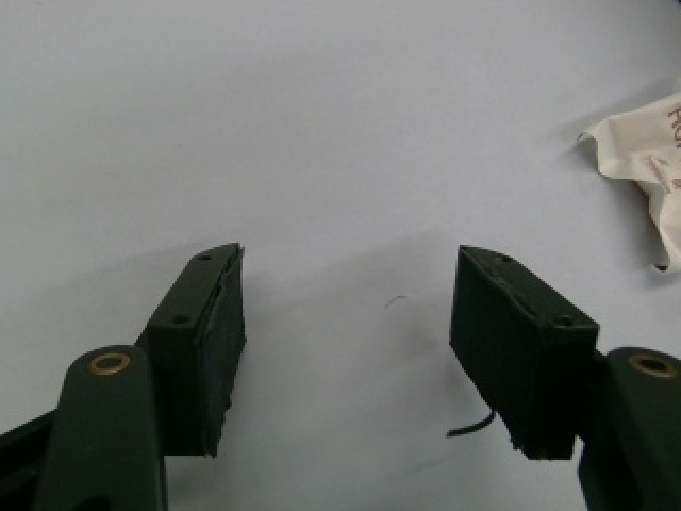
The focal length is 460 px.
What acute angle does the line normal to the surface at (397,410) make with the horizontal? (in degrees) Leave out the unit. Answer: 90
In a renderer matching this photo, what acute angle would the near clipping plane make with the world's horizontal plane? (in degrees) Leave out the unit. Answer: 21
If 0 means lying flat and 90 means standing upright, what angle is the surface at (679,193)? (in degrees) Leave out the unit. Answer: 4
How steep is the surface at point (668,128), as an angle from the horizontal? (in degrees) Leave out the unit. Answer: 34
